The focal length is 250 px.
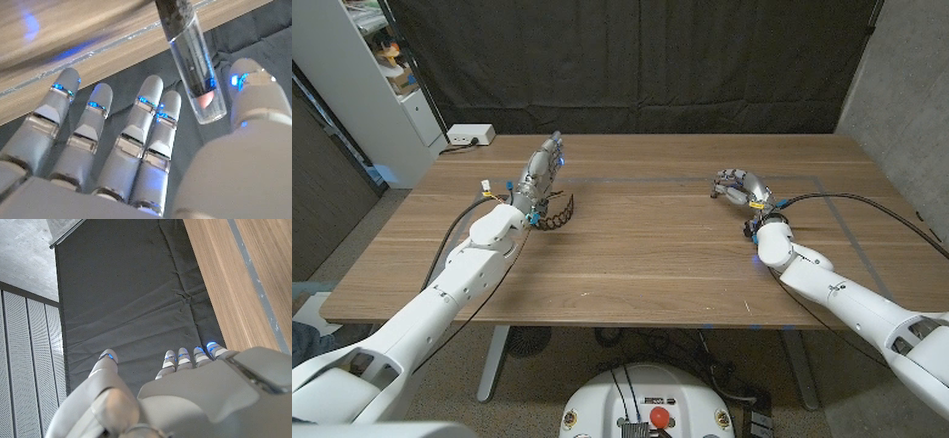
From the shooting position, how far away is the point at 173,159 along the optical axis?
0.626m

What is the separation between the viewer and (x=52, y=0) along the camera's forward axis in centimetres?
10.3

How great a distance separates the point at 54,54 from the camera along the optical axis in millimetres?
178

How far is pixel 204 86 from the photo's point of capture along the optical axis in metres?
0.146

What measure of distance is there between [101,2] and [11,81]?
0.111 meters

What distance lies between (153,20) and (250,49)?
486mm

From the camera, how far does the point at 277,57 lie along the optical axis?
25.28 inches

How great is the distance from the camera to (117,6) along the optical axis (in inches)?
5.60

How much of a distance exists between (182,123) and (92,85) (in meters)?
0.233

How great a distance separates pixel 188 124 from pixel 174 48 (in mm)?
483

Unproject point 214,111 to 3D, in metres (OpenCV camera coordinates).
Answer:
(0.042, 0.002, 0.149)

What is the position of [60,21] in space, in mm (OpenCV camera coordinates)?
(-42, -39, 127)

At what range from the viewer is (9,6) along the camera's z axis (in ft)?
0.304

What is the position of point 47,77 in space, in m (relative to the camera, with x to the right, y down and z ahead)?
(-0.094, -0.027, 0.239)

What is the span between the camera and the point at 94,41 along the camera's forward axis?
0.190 meters

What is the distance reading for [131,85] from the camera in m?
0.570
